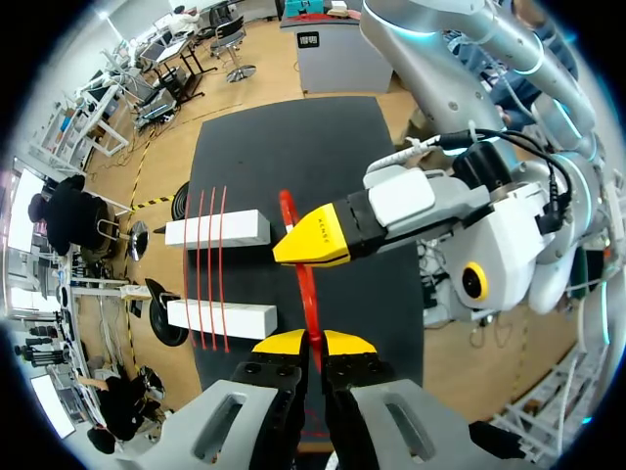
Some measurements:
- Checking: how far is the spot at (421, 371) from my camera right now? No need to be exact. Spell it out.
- four hundred sixty-seven millimetres
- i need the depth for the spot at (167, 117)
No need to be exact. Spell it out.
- one thousand six hundred sixteen millimetres
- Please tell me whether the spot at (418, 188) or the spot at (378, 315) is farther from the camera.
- the spot at (378, 315)
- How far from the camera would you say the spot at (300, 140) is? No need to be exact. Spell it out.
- six hundred one millimetres
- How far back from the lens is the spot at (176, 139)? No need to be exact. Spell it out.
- one thousand five hundred eighty-one millimetres
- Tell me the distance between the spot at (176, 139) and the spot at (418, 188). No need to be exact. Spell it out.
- two thousand three hundred fifty-nine millimetres
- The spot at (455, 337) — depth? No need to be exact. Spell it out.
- one thousand one hundred fifty-seven millimetres
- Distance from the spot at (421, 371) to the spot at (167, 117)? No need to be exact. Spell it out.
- three thousand one millimetres
